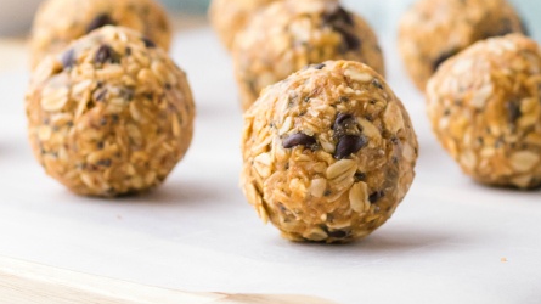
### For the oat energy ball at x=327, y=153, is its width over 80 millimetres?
no

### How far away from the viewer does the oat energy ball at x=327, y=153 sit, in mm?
Looks like 538 millimetres.

